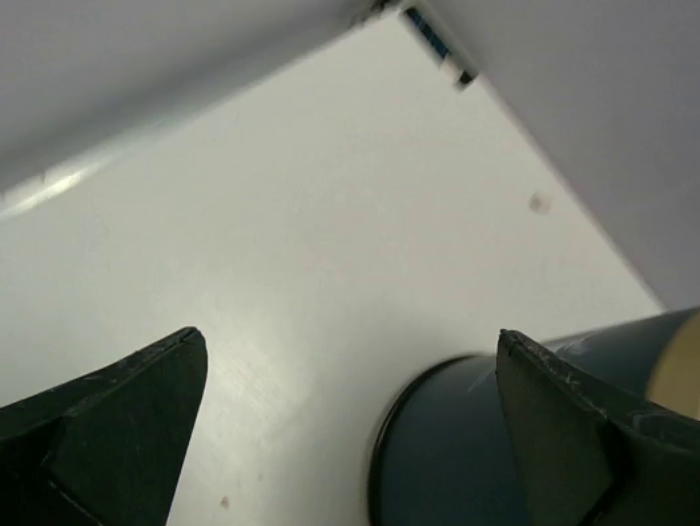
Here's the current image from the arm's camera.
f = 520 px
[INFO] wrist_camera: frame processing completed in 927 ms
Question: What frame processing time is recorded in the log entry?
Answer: 927 ms

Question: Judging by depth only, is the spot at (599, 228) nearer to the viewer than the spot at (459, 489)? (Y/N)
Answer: N

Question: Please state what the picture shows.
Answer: The picture shows two dark gripper fingers above a pale surface, with a dark, rounded object at the lower right.

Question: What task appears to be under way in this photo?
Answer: The open gripper appears to be positioned to grasp an item on the pale surface.

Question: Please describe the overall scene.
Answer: The view looks down on a pale, slightly marked surface bordered by greyish sides that meet near the top. Two dark gripper fingers enter from the lower corners, and a dark, rounded object with a tan area lies at the lower right. The image is somewhat blurred.

